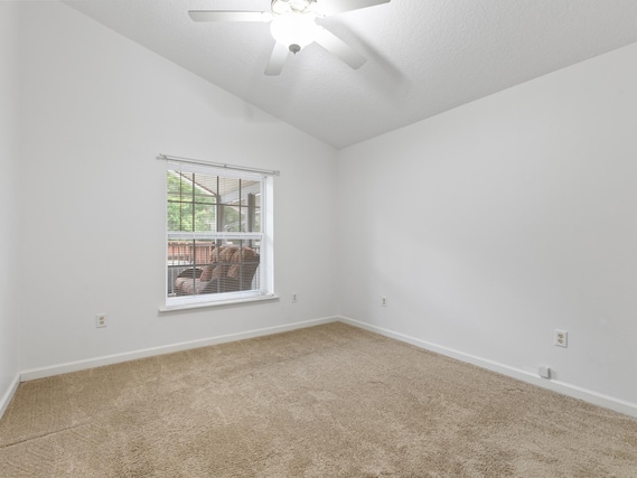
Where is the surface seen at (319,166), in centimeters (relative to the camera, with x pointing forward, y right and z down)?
(421, 2, -92)

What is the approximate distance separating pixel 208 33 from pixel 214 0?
1.17 feet

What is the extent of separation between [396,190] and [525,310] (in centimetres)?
167

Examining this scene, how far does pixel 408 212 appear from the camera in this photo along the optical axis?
3.40m

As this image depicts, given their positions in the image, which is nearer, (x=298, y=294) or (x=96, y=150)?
(x=96, y=150)

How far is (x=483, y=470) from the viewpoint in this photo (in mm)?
1526

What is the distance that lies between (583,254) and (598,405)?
98 cm

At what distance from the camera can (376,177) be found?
378 cm

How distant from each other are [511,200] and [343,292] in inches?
91.5

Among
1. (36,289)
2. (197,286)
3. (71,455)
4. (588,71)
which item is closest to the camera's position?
(71,455)

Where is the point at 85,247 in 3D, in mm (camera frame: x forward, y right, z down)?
(2850, -1925, 73)

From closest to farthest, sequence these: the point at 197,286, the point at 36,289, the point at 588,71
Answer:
the point at 588,71 < the point at 36,289 < the point at 197,286

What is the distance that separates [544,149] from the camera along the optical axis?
2.34 m

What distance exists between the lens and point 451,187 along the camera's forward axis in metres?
2.98

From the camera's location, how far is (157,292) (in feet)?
10.4

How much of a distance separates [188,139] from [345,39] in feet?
5.83

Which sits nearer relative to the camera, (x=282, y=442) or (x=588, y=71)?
(x=282, y=442)

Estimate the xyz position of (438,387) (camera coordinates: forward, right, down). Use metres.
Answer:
(2.38, 0.88, 1.08)

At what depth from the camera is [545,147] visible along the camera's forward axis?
2.33 metres

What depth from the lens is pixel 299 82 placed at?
312 centimetres

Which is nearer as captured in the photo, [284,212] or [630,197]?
[630,197]

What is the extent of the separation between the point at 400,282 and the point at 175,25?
10.1 ft

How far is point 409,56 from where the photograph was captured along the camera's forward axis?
8.08ft
